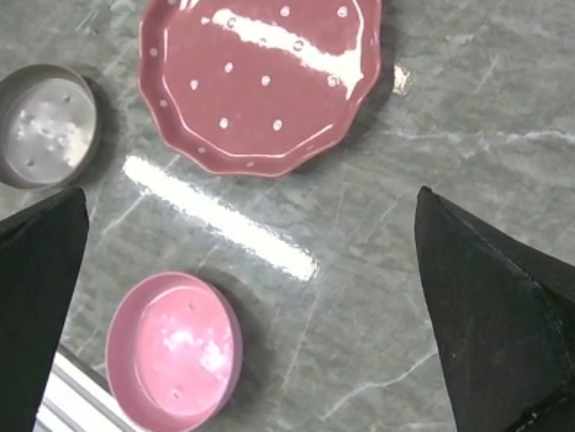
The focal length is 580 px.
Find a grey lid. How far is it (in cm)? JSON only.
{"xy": [40, 126], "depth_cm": 50.9}
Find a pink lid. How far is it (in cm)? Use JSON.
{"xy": [172, 352], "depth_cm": 43.7}
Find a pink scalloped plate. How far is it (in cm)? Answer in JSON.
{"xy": [264, 41], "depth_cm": 42.9}
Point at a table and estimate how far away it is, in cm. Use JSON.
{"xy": [250, 209], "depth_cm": 43.2}
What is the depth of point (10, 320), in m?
0.107
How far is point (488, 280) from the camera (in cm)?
9.8
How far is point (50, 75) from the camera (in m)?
0.511
